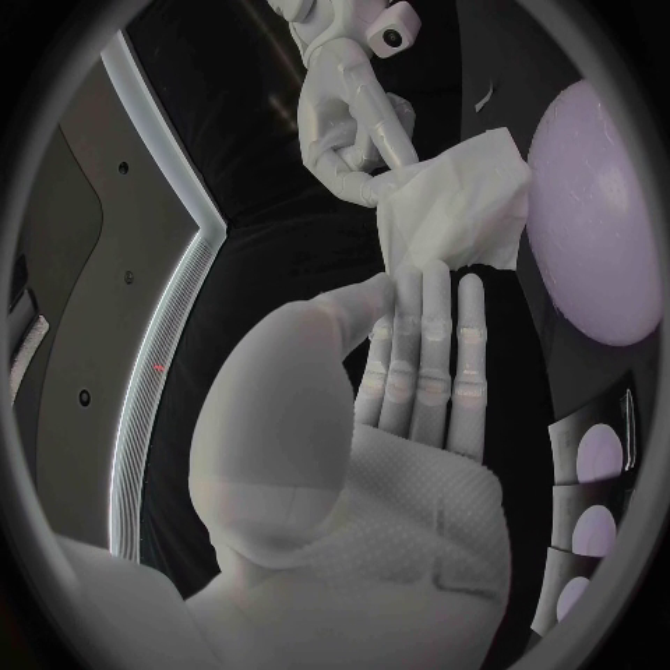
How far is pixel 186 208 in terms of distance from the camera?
1023 mm

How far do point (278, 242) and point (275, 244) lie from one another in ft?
0.073

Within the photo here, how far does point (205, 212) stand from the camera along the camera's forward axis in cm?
120.0

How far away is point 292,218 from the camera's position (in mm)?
1137

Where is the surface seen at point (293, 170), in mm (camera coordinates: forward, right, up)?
(1066, -290, 893)

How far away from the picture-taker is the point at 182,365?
39.59 inches

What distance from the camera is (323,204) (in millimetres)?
1081

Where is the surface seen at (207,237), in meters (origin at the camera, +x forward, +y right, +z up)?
(1.272, -1.077, 0.659)

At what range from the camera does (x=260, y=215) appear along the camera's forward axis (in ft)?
4.299

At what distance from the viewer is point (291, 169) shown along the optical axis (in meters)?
1.059

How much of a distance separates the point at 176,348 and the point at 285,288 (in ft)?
3.112

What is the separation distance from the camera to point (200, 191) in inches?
43.15

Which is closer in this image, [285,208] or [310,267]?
[310,267]

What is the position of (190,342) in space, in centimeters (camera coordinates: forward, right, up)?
(105.9, -99.6, -3.1)

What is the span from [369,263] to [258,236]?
864mm

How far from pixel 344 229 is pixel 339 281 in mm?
283

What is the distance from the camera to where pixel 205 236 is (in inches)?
49.31

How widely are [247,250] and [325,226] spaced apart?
60.0 centimetres

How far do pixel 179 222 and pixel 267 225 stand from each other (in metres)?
0.685

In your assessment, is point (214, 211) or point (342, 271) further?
point (214, 211)
